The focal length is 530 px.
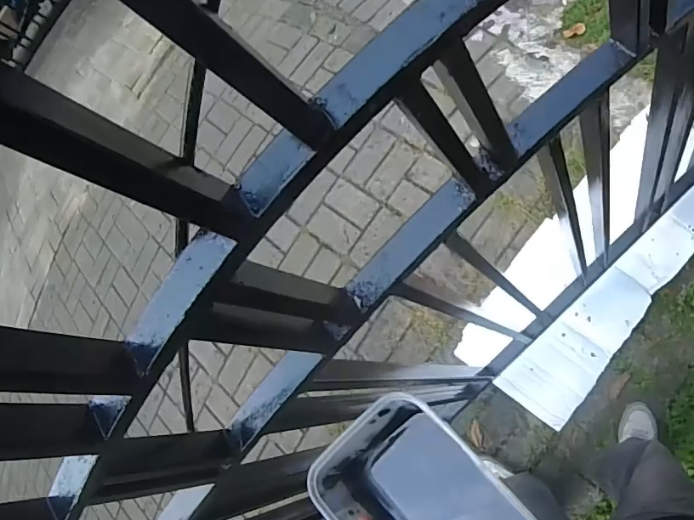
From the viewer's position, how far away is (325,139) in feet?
0.955

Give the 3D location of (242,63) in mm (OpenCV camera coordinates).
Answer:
(-53, -88, 225)

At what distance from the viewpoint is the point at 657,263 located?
1206 millimetres

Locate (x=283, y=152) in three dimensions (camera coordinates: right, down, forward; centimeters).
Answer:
(-4.0, -6.3, 30.4)

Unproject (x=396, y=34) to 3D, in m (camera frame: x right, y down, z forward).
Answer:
(0.020, -0.134, 0.292)

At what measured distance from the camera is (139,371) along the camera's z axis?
12.98 inches

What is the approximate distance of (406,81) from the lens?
0.959ft

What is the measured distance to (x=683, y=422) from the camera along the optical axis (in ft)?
3.642

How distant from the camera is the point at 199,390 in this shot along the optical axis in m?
1.921

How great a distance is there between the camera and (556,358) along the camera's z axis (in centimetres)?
127.3

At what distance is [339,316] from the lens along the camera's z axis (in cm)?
49.9

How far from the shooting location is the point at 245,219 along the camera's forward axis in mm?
303
